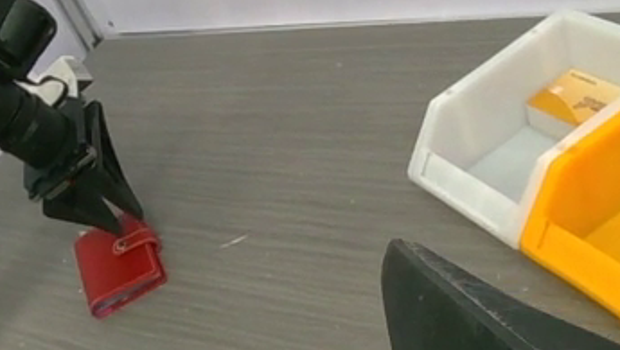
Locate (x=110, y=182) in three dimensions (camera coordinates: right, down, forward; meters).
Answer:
(-0.179, 0.007, 0.678)

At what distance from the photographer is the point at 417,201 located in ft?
2.216

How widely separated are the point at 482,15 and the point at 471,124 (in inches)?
9.49

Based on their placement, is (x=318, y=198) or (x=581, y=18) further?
(x=318, y=198)

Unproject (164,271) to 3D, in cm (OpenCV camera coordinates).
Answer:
(-13.6, 9.0, 70.8)

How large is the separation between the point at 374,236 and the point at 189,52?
1.463ft

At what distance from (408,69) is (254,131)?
0.170 metres

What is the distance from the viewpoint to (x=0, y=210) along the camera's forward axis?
0.873 m

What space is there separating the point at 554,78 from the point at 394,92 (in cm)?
16.2

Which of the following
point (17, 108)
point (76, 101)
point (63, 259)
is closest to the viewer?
point (17, 108)

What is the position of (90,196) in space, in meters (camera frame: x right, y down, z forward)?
(-0.203, 0.020, 0.696)

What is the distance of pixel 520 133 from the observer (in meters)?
0.686

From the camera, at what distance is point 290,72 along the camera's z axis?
2.897 feet

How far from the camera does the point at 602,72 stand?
66.1 centimetres

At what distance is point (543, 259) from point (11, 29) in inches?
17.53

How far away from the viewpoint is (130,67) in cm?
102.5

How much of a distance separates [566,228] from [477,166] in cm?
11.9

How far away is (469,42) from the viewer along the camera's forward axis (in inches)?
32.13

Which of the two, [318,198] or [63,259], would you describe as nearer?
[318,198]

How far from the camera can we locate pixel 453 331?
11.5 cm

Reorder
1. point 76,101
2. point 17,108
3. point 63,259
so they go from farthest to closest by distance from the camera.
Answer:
point 63,259, point 76,101, point 17,108

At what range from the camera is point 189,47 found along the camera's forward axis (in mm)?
1005
